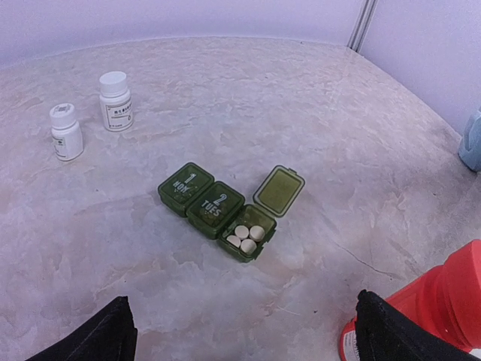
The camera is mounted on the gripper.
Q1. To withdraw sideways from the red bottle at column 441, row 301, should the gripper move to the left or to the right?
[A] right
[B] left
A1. B

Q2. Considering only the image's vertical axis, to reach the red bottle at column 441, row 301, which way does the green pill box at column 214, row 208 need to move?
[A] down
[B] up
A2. A

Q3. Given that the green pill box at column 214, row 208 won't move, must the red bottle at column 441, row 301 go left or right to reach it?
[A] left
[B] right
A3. A

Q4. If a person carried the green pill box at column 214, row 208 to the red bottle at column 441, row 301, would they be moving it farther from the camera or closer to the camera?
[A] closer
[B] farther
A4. A

